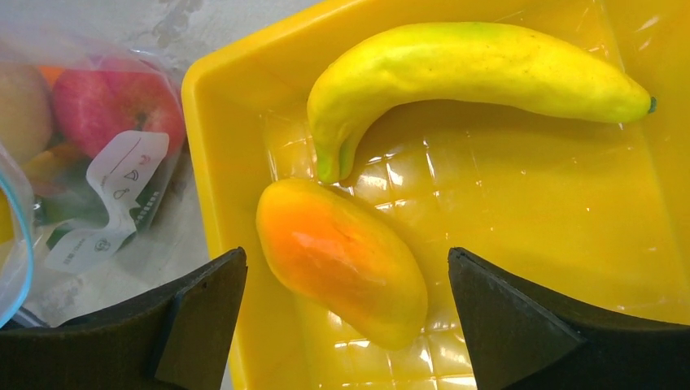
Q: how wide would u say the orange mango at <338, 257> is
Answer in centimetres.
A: roughly 5.5 centimetres
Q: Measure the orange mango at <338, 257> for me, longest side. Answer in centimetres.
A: close to 10.9 centimetres
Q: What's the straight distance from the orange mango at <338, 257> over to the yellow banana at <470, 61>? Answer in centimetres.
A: It's about 10.7 centimetres.
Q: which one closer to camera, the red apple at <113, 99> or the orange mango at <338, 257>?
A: The orange mango, it seems.
